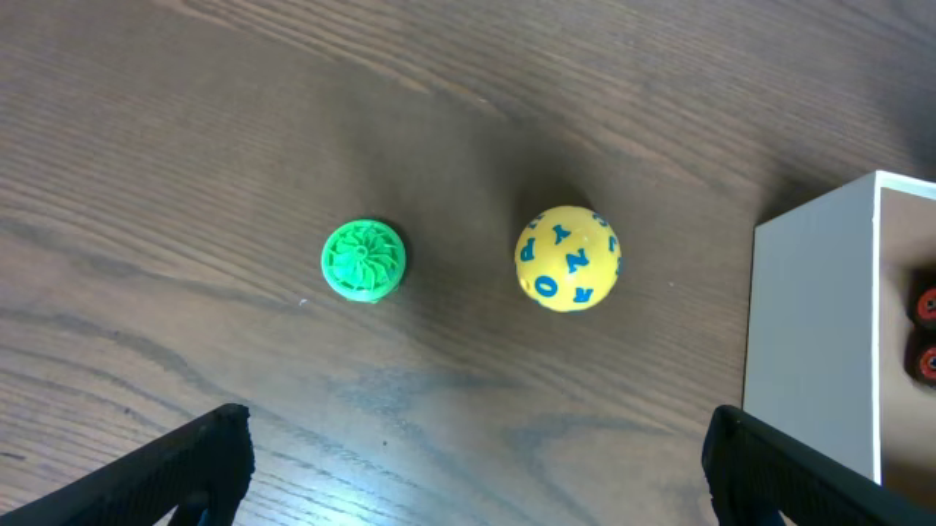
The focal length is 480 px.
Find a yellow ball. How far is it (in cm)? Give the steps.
Position in the image: (566, 257)
Endpoints: (530, 222), (605, 296)
Apparent size = sqrt((605 - 530)^2 + (296 - 222)^2) = 105 px
Actual size ≈ 6.2 cm
Distance = focal length * actual size / apparent size = 480 * 6.2 / 105 = 28.3 cm
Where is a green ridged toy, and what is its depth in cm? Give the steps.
Position in the image: (366, 250)
Endpoints: (322, 260), (405, 260)
Apparent size = 405 - 322 = 83 px
Actual size ≈ 5.1 cm
Distance = focal length * actual size / apparent size = 480 * 5.1 / 83 = 29.5 cm
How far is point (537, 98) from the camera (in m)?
0.363
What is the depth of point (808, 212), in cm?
30.2
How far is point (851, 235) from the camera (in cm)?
26.3
